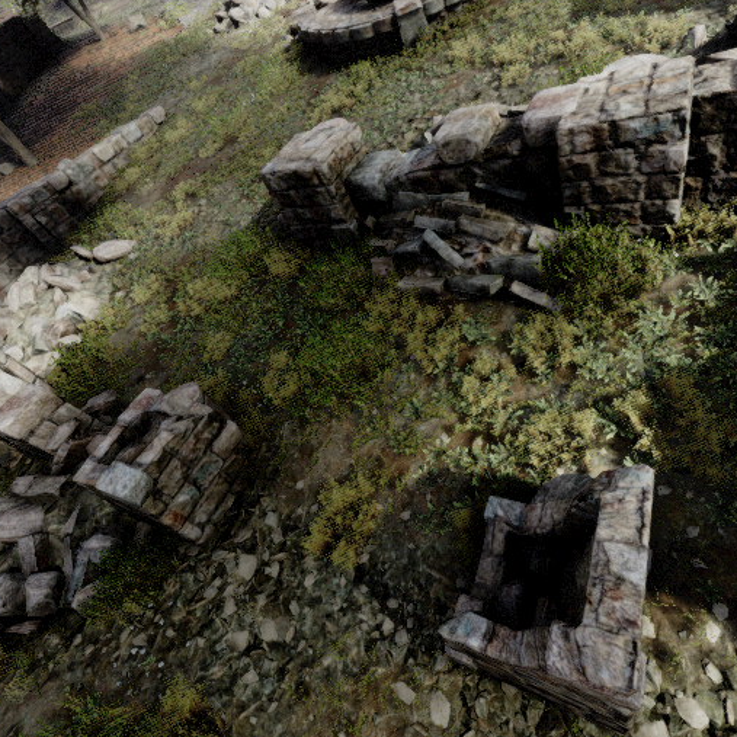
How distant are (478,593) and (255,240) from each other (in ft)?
23.4

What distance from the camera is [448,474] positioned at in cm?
517

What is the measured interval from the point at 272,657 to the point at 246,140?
11520 mm

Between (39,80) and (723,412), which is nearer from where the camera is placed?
(723,412)

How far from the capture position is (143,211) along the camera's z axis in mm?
11920

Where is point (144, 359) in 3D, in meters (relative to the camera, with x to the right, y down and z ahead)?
(-4.13, -0.18, 8.92)

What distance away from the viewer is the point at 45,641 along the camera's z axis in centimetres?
581

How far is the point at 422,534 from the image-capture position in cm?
496

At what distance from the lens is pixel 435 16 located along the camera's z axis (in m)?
10.6

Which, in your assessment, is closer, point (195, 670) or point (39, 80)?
point (195, 670)

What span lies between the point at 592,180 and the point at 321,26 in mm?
9896

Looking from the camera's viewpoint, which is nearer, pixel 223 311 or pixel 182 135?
pixel 223 311

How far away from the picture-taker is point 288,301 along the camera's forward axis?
7.99m

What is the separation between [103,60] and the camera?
22762mm

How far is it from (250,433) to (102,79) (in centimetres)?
2264

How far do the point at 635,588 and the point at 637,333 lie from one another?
3299 mm

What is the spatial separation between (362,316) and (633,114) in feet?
13.6

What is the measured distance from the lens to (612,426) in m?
4.60

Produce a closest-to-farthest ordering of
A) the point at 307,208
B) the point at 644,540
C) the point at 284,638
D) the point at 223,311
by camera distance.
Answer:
the point at 644,540, the point at 284,638, the point at 307,208, the point at 223,311

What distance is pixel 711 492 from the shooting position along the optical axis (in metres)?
4.04

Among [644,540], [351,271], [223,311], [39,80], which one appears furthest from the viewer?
[39,80]

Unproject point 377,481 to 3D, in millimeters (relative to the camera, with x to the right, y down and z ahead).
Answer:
(114, 1273, 5317)

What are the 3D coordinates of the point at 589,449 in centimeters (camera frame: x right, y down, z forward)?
(223, 81, 457)
